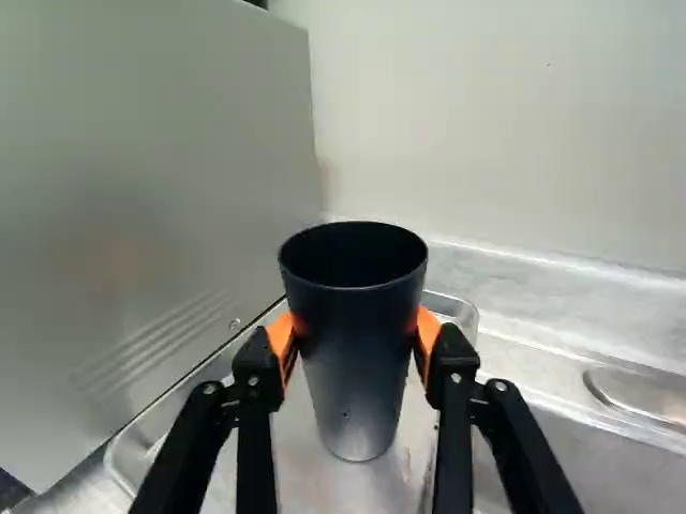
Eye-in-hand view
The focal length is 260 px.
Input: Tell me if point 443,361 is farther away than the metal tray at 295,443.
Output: no
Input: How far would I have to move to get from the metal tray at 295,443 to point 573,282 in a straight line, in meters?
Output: approx. 0.349 m
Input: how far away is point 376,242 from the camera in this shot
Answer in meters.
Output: approx. 0.180 m
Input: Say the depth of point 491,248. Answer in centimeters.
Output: approx. 33.5 cm
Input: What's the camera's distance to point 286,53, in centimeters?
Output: approx. 25.2 cm
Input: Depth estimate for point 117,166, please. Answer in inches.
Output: approx. 6.0 in
